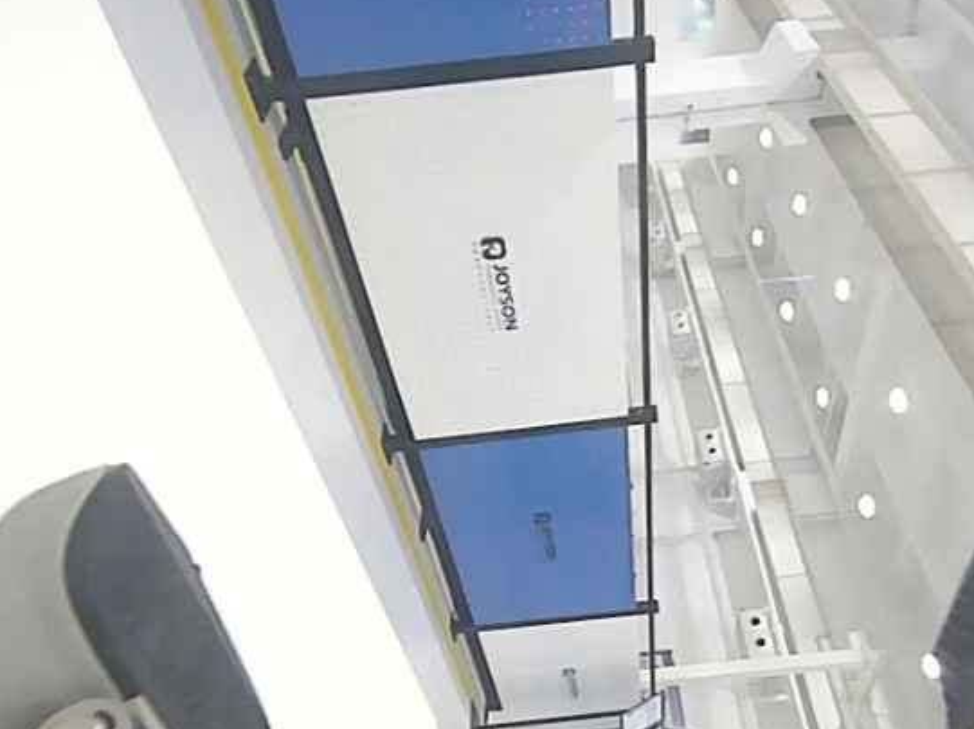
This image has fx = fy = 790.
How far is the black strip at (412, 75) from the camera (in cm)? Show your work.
True size ≈ 89.4 cm
Edges: (268, 93), (654, 47)
Size in pixels = √((654 - 268)² + (93 - 47)²) = 389 px
Depth = focal length · true size / size in pixels = 790 · 89.4 / 389 = 181.6 cm
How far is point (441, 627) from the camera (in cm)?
276.7
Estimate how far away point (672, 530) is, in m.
5.328
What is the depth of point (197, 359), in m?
0.437
